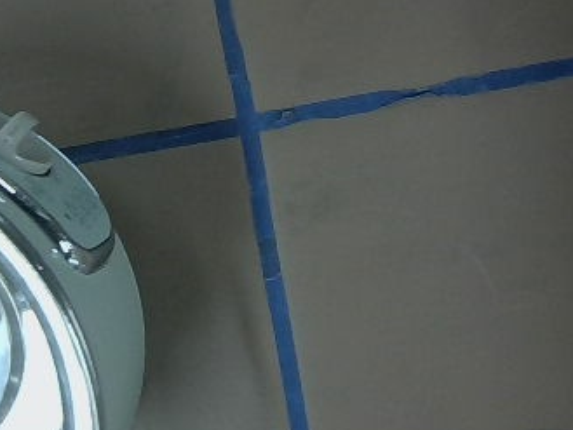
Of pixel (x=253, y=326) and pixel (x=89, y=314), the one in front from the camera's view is pixel (x=89, y=314).
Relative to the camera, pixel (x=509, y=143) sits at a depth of 42.9 cm.
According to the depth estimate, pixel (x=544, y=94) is 42.5 cm from the camera.
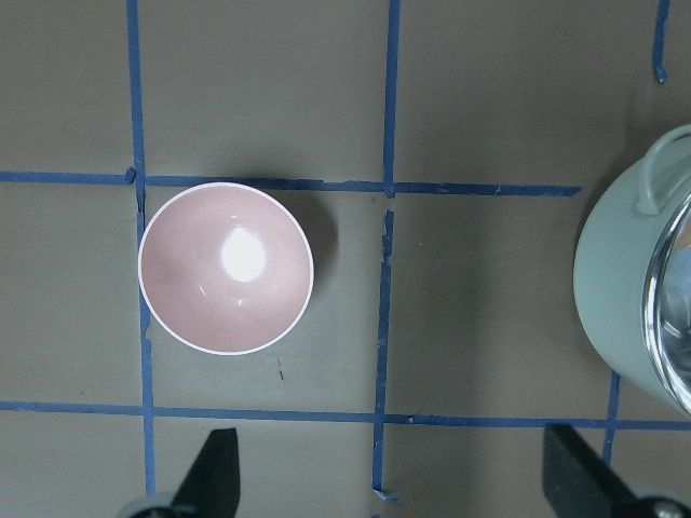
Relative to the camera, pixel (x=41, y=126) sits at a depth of 47.1 cm.
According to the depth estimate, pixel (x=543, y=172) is 47.4 cm from the camera.
